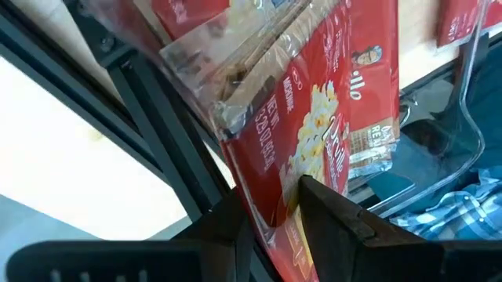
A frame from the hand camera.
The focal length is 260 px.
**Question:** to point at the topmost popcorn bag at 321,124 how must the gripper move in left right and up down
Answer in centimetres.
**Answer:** Right: 2.3 cm, up: 2.2 cm

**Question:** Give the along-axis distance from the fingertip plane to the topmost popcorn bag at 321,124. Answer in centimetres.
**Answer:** 2.2 cm

